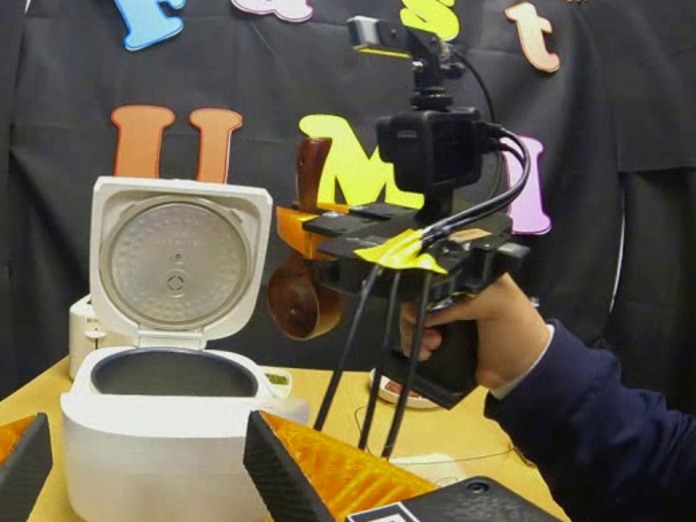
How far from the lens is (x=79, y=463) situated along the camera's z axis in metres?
0.265

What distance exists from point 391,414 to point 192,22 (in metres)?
1.091

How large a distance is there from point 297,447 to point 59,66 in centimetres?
111.0

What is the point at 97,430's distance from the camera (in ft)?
0.844

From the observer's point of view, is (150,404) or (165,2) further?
(165,2)

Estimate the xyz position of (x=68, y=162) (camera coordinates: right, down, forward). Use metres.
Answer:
(-0.629, -0.264, 0.805)

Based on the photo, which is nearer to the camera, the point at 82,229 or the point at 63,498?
the point at 63,498

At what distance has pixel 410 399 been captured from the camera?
2.462ft

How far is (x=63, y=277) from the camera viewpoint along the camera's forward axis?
828 millimetres

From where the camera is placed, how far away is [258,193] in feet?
1.677

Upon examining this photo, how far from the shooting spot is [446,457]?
0.576 metres

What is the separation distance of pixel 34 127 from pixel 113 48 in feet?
1.026

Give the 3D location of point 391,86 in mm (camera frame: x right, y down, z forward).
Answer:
(147, -490, 1026)

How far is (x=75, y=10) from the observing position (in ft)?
2.528

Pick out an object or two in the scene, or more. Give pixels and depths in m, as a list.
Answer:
- cooker (161,437): 0.274 m

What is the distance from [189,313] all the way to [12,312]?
0.632 m

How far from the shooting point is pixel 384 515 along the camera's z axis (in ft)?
0.271

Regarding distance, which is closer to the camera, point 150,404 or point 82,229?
point 150,404
